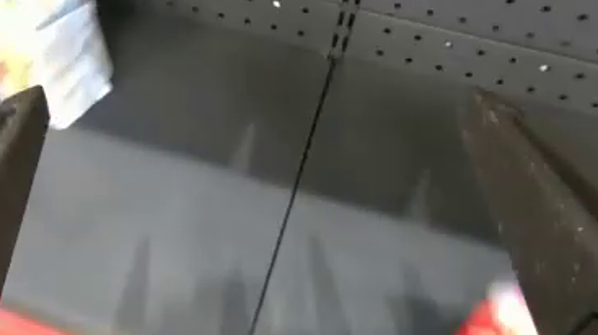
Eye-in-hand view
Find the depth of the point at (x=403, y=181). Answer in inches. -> 16.0
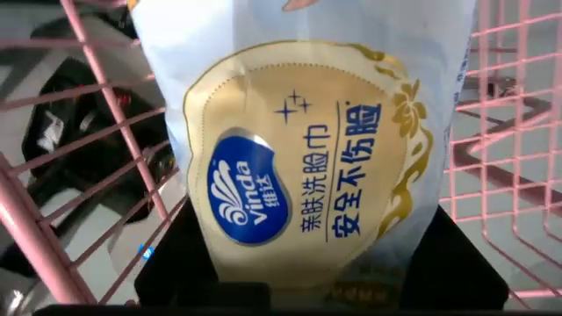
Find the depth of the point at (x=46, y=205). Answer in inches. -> 28.1
